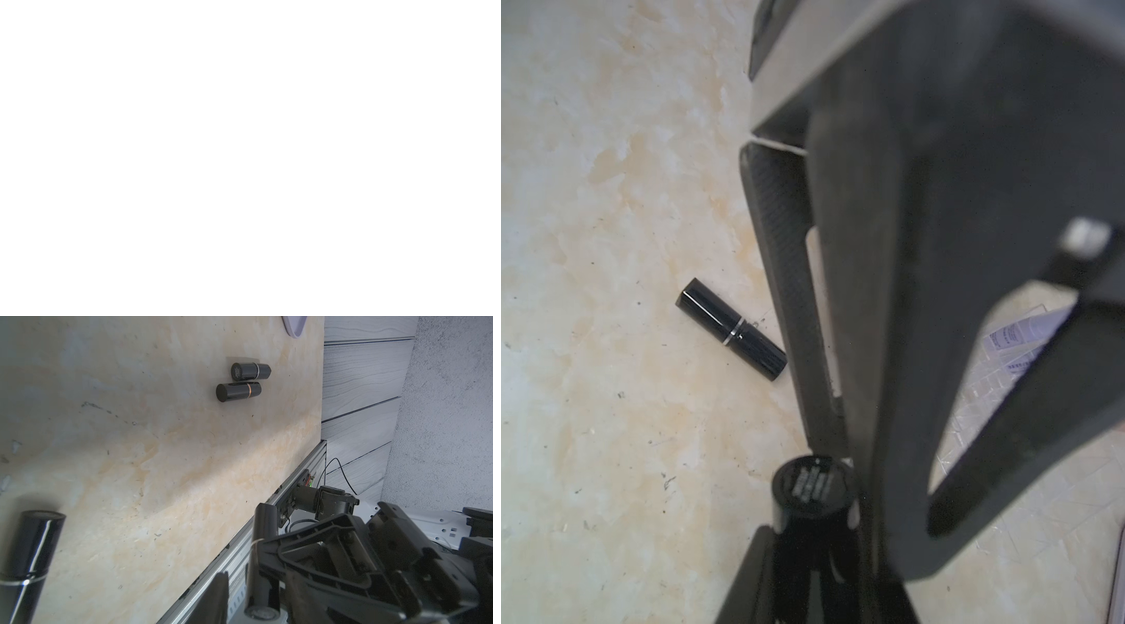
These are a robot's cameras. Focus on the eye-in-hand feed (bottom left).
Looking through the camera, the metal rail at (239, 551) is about 0.322 meters away.
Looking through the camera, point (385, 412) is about 0.629 meters away.
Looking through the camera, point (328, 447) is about 0.736 meters away.
